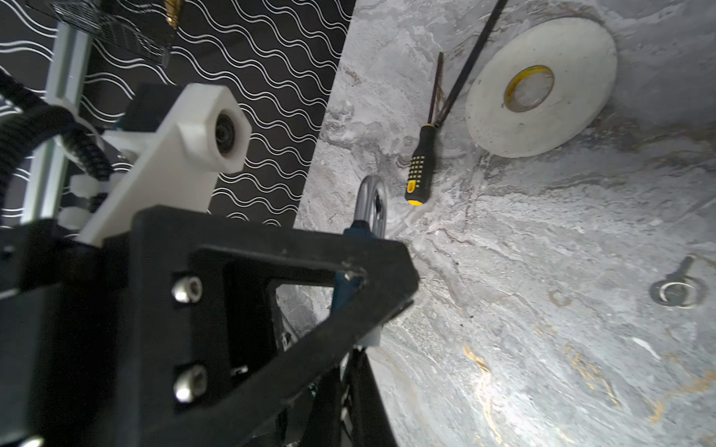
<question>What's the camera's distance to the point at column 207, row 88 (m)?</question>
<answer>0.116 m</answer>
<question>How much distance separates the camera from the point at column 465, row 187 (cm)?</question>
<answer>29.7 cm</answer>
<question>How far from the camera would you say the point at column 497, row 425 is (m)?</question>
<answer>0.242 m</answer>
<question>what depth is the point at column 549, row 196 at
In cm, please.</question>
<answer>23.9 cm</answer>
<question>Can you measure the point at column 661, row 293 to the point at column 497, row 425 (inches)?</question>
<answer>6.1 in</answer>
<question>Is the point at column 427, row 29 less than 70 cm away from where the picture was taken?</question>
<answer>yes</answer>
